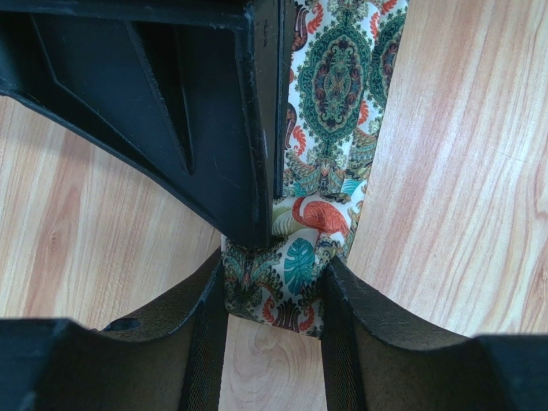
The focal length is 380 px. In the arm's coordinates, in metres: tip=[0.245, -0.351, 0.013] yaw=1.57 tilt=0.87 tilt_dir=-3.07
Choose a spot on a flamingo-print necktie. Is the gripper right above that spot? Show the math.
Flamingo-print necktie: pixel (348, 24)
Spot straight below the gripper: (275, 254)
Offset right in the picture ≈ 0.025 m
Offset up in the picture ≈ 0.075 m
Picture right, in the arm's axes = (cos(yaw), sin(yaw)) = (cos(1.57), sin(1.57)) = (0.001, 1.000)
Picture up, in the arm's axes = (-sin(yaw), cos(yaw)) = (-1.000, 0.001)
Move = offset right × picture right + offset up × picture up = 0.025 × (0.001, 1.000) + 0.075 × (-1.000, 0.001) = (-0.075, 0.025) m
Target = tip + move = (0.245, -0.351) + (-0.075, 0.025) = (0.170, -0.326) m
Distance to move = √((-0.075)² + 0.025²) = 0.079 m
Lined up (within 0.02 m)? 0.079 ≥ 0.02, so no
